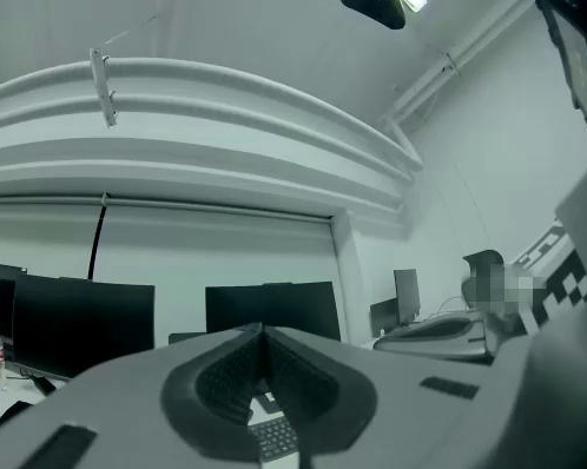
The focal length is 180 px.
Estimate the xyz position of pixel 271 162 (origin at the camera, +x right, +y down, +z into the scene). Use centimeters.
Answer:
(-13.6, -48.9, 114.7)

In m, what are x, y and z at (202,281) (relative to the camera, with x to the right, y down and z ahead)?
(-0.518, 0.269, 0.908)

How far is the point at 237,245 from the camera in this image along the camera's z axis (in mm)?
1103

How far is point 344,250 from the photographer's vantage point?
1458mm

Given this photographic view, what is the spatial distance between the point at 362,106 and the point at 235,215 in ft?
6.627

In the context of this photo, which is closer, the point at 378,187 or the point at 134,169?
the point at 134,169

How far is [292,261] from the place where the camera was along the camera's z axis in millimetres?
1283

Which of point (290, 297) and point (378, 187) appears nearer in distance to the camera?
point (290, 297)

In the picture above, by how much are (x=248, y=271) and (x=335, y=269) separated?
2.454 feet

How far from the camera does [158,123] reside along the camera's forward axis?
780mm

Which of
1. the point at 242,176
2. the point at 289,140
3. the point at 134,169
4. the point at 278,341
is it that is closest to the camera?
the point at 278,341

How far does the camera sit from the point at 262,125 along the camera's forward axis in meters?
0.869

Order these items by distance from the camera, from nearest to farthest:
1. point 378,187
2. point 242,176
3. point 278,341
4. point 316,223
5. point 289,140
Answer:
1. point 278,341
2. point 242,176
3. point 289,140
4. point 316,223
5. point 378,187

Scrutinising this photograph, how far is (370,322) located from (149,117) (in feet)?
6.495

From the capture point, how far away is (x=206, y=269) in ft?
3.104

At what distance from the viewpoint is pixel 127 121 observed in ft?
2.216

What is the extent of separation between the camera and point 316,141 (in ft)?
3.454

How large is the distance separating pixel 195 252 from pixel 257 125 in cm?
80.8

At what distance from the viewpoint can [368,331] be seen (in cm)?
114.3

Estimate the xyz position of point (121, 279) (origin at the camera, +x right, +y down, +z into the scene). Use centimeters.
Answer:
(-90.4, 24.1, 66.4)

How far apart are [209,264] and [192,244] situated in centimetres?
16.0

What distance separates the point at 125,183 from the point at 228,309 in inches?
35.92
